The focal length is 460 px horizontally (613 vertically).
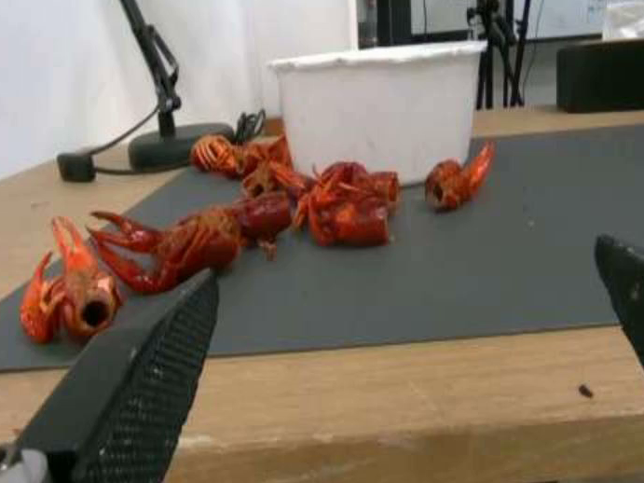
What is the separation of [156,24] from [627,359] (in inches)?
30.68

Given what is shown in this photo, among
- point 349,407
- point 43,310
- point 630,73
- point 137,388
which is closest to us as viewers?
point 137,388

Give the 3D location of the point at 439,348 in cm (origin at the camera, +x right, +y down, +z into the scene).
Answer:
(5.3, 3.6, 20.2)

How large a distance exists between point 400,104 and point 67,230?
0.249 metres

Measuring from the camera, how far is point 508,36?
71.16 inches

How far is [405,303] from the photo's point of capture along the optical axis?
0.779 ft

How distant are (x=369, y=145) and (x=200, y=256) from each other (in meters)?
0.171

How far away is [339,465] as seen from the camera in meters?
0.168

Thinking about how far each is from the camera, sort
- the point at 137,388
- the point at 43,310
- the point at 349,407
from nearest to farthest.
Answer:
the point at 137,388
the point at 349,407
the point at 43,310

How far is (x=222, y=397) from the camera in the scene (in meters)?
0.196

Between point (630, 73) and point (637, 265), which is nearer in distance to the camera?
point (637, 265)

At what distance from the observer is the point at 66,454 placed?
0.232 feet

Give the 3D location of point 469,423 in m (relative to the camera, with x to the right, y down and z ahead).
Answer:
(0.053, 0.050, 0.162)

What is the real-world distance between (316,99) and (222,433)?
10.50 inches

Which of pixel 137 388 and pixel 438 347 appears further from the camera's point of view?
pixel 438 347

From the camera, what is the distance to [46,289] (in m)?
0.243

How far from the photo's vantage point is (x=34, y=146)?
2.747 feet

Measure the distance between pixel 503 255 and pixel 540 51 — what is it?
8.407ft

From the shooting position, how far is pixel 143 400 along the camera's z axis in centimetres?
8.7

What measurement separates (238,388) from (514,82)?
2064mm

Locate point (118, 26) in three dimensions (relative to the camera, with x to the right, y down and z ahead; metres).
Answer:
(-0.333, -0.266, 0.781)

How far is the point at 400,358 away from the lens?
0.658 ft

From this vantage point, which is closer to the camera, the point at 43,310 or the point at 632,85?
the point at 43,310
